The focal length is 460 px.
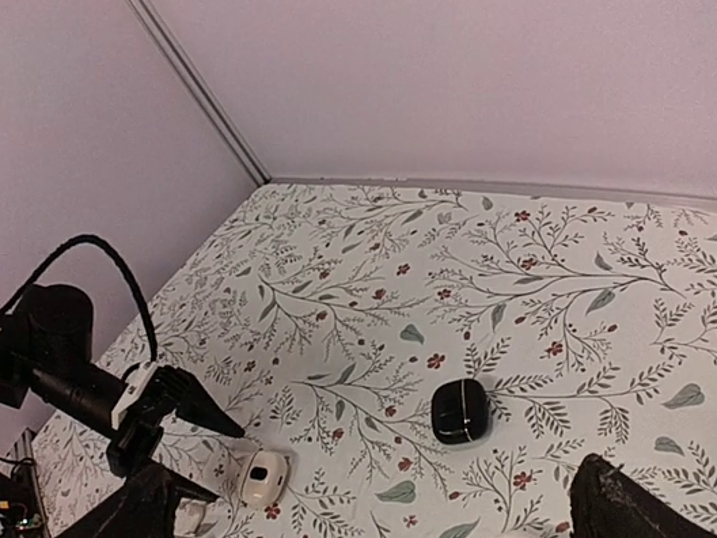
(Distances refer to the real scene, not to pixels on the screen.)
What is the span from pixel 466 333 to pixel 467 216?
6.82 inches

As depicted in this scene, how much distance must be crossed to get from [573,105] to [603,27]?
0.095 meters

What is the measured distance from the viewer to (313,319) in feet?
1.760

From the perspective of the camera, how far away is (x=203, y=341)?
2.040 ft

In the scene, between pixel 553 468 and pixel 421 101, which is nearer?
pixel 553 468

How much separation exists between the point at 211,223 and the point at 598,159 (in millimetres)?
757

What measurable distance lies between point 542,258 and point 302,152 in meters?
0.523

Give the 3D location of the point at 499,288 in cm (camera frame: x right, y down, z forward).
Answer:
(13.4, 1.9, 42.9)

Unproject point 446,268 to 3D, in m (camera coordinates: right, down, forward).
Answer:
(0.093, -0.001, 0.487)

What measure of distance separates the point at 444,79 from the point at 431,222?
173mm

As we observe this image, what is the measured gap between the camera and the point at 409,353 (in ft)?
1.406

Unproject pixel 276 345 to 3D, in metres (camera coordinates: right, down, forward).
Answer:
(-0.097, 0.090, 0.536)

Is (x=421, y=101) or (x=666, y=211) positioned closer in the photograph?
(x=666, y=211)

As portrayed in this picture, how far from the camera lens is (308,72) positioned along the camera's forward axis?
63.5 centimetres

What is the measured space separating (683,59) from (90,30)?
91.8 cm

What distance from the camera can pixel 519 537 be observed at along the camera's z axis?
9.56 inches

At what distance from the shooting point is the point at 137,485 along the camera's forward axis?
0.273 ft

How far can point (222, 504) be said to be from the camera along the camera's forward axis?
397mm

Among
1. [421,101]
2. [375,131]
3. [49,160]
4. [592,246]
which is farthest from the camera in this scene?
[49,160]

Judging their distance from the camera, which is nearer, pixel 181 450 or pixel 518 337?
pixel 518 337

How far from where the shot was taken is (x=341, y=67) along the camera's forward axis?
583mm

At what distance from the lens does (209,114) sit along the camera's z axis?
88.6 centimetres

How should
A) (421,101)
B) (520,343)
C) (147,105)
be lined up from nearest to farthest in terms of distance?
1. (520,343)
2. (421,101)
3. (147,105)
